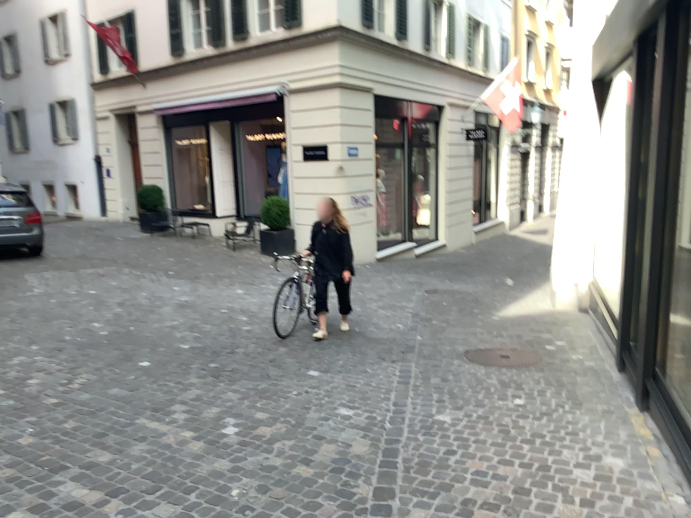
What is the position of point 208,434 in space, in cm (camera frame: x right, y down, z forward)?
(-83, 110, 360)

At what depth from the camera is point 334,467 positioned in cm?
319

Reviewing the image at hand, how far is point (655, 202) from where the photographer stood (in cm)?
369

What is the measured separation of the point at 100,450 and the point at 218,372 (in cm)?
162

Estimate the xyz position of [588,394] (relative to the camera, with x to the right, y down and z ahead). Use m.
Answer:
(1.83, 0.99, 4.20)

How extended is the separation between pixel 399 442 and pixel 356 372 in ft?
4.90

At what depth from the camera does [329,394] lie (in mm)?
4434

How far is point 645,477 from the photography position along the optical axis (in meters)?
2.94

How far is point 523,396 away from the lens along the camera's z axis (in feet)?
13.8

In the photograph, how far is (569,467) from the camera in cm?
308

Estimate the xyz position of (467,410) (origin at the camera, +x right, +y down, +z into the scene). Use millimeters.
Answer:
(897, 1063, 4023)

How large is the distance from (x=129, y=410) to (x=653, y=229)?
3732mm

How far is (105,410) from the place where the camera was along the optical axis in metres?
3.95

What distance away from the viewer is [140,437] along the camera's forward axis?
11.6 feet

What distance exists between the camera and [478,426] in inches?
146
